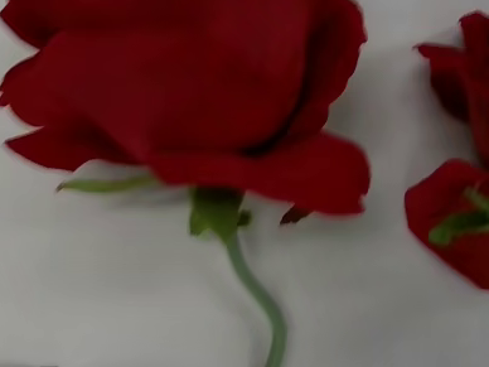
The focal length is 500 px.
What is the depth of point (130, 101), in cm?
9.6
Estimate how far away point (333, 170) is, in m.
0.106
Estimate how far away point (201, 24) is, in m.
0.092
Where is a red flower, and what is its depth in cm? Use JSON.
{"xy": [204, 37], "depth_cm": 9.2}
